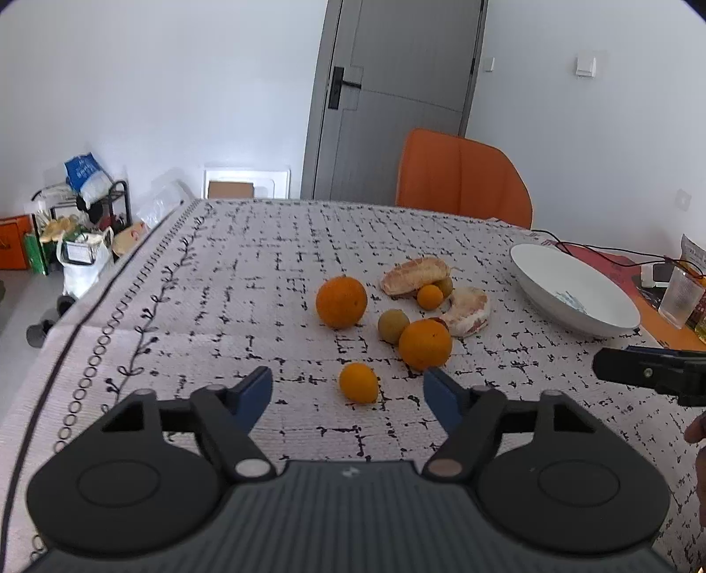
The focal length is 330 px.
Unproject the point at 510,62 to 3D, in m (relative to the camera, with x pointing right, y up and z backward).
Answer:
(0.792, 1.148, -1.182)

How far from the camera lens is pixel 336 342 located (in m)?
0.251

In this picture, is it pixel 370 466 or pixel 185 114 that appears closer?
pixel 370 466

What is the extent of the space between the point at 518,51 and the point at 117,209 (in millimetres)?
2246

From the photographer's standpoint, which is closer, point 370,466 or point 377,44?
point 370,466

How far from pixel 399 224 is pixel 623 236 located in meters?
0.855

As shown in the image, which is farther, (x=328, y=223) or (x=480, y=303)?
(x=328, y=223)

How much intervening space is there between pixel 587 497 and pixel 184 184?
6.173ft

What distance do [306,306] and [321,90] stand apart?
1.544 m

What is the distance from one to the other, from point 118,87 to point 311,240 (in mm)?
1730

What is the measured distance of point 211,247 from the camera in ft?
1.157

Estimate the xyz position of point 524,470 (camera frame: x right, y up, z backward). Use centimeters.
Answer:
(3.6, -3.6, -5.4)

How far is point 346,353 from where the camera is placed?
242 millimetres

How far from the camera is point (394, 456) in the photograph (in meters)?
0.170

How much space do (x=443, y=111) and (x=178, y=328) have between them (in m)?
1.835

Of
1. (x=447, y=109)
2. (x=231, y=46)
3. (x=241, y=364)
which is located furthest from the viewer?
(x=447, y=109)

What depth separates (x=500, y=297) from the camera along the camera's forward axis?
0.351 meters

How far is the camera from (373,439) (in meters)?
0.179

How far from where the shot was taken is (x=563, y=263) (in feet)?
1.379

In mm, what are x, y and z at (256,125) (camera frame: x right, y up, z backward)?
(-478, 857, -1467)

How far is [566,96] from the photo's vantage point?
909 millimetres

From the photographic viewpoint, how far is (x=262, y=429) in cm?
17.2

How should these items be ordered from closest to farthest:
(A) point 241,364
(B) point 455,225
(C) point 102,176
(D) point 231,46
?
(A) point 241,364 → (B) point 455,225 → (D) point 231,46 → (C) point 102,176
